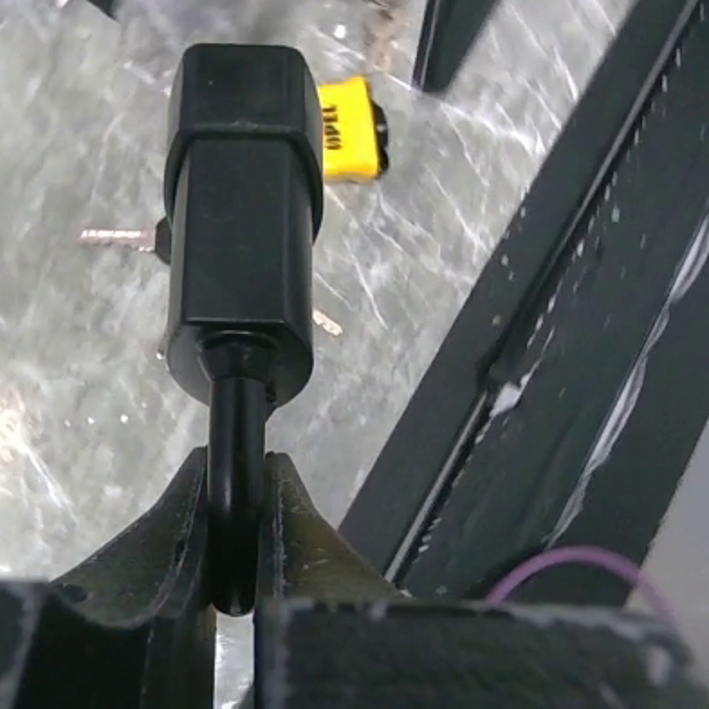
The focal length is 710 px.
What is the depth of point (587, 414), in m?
0.383
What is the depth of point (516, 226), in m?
0.391
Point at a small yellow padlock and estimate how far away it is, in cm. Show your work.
Pixel: (350, 128)
Opposite edges: (350, 78), (357, 181)
Size in pixels = sqrt((357 - 350)^2 + (181 - 78)^2) = 103 px
Actual size ≈ 4.8 cm
Distance from the camera = focal length * actual size / size in pixels = 710 * 4.8 / 103 = 33.1 cm
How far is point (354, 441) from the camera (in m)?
0.357
